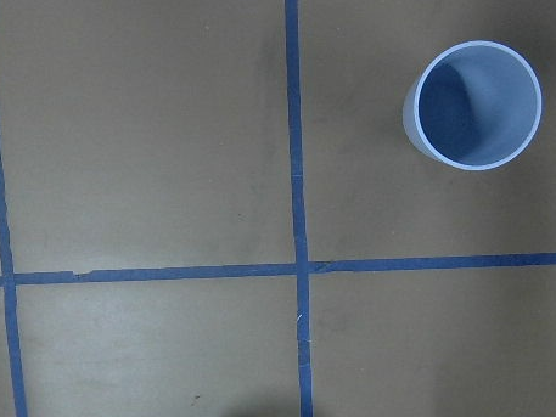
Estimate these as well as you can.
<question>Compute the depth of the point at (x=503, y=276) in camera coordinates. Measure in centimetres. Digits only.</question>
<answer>45.8</answer>
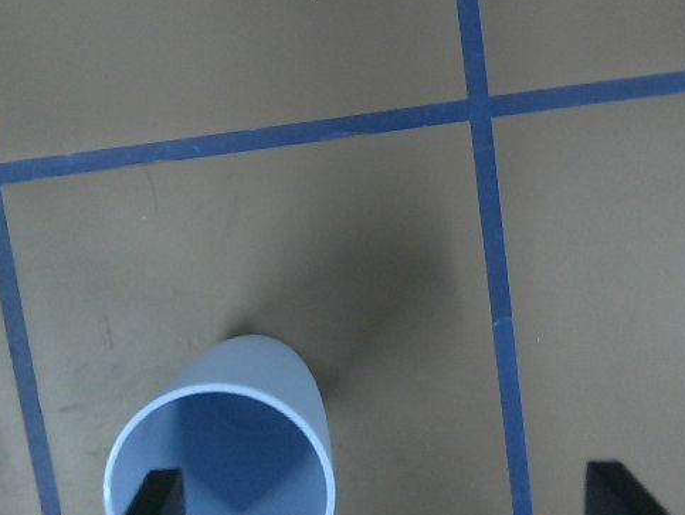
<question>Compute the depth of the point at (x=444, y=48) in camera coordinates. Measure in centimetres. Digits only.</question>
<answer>30.1</answer>
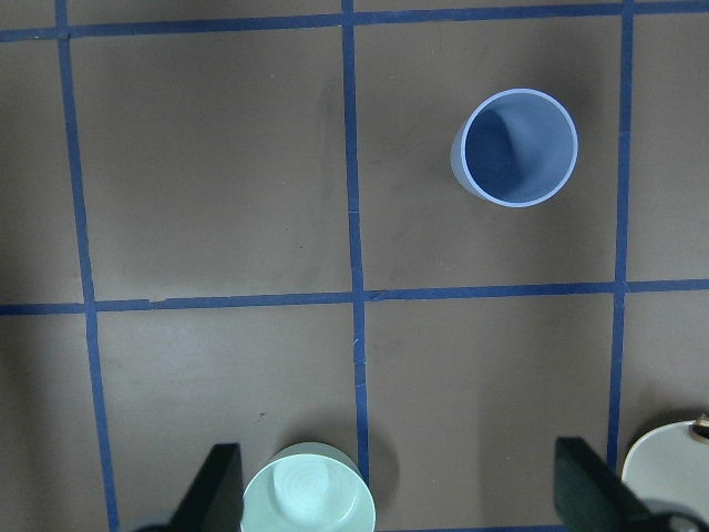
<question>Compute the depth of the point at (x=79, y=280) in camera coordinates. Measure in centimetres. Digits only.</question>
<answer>46.4</answer>
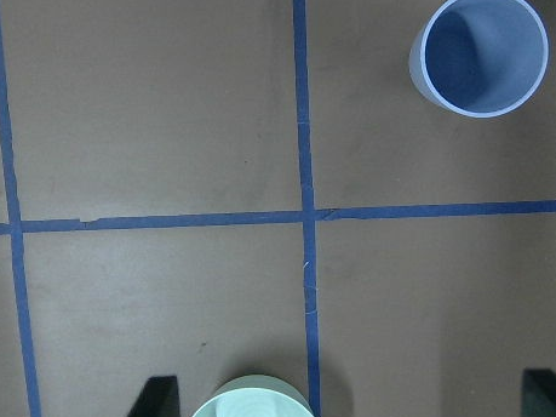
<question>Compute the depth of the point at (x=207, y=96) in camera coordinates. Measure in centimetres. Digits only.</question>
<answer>45.1</answer>
